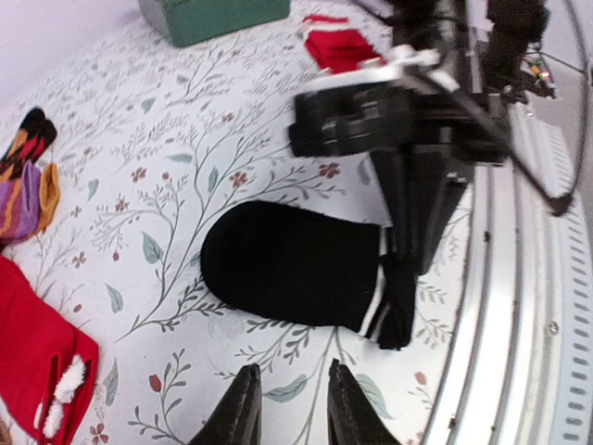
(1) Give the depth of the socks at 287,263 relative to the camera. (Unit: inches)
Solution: 7.8 in
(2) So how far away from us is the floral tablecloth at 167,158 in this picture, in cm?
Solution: 27.0 cm
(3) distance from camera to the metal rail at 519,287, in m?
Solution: 0.185 m
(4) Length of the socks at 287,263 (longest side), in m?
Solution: 0.126 m
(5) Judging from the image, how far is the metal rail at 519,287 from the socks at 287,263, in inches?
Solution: 6.7 in
